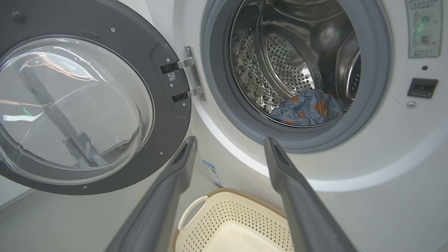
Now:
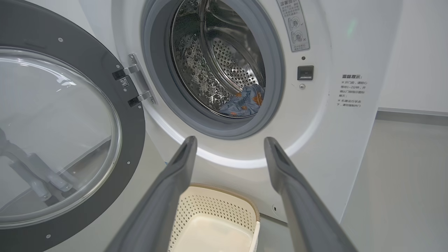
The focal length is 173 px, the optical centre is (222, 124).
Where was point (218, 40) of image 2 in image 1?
[274, 36]
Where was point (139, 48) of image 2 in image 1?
[198, 40]
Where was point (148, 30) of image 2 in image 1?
[212, 21]
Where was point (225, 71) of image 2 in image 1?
[276, 71]
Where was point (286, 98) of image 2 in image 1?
[380, 116]
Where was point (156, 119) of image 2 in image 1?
[204, 118]
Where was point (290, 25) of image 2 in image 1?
[416, 22]
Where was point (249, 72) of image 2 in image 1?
[305, 73]
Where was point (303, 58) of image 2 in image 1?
[424, 68]
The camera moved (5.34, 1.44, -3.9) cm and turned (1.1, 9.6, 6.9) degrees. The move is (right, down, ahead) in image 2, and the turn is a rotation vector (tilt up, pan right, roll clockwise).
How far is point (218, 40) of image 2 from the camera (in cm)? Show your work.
Match in image 1: (274, 36)
Lens distortion: small
Corrected for the turn = (274, 36) rotated by (-1.1, -9.6, -6.9) degrees = (233, 39)
Shift in x = 233 - 218 = 15 px
Pixels from centre = 233 - 222 = 11 px
Depth = (focal length * move right - pixels from centre * move ahead) / shift = (173 * 5.34 - 11 * (-3.9)) / 15 = (923.82 - (-42.9)) / 15 = 966.72 / 15 = 64.4 cm
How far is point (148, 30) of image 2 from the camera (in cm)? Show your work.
Match in image 1: (212, 21)
Lens distortion: small
Corrected for the turn = (212, 21) rotated by (-1.1, -9.6, -6.9) degrees = (170, 26)
Shift in x = 170 - 148 = 22 px
Pixels from centre = 170 - 222 = -52 px
Depth = (focal length * move right - pixels from centre * move ahead) / shift = (173 * 5.34 - (-52) * (-3.9)) / 22 = (923.82 - 202.8) / 22 = 721.02 / 22 = 32.8 cm
